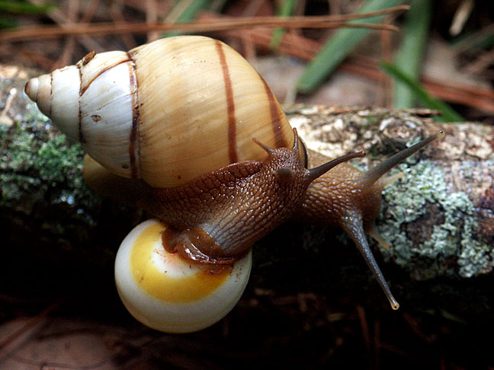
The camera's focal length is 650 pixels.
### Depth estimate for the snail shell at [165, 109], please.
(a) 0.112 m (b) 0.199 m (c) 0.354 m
(a)

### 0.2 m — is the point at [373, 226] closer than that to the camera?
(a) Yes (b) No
(a)

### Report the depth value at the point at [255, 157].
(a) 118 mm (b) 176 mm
(a)

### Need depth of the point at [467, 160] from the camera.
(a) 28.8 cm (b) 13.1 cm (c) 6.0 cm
(b)

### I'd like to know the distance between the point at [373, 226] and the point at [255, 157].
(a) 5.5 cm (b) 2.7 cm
(b)

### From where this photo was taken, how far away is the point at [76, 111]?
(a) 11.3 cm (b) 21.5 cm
(a)

